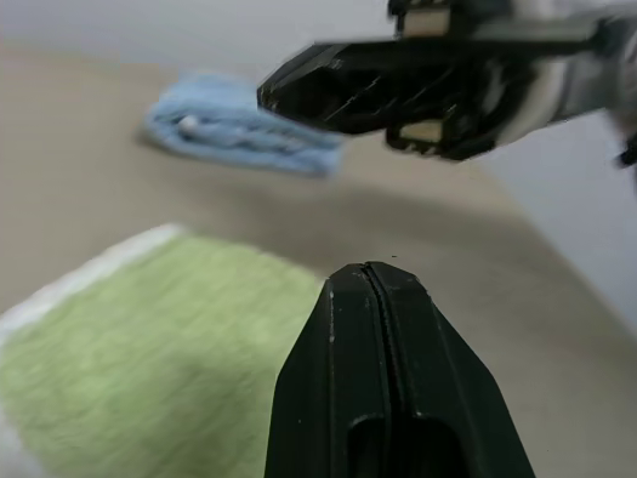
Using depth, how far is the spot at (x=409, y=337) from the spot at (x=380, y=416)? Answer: 0.014 m
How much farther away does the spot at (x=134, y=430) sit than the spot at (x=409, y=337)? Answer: 0.053 m
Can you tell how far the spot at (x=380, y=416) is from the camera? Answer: 0.058 m
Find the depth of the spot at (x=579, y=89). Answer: 0.223 m
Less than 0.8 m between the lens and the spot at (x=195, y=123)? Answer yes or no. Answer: yes
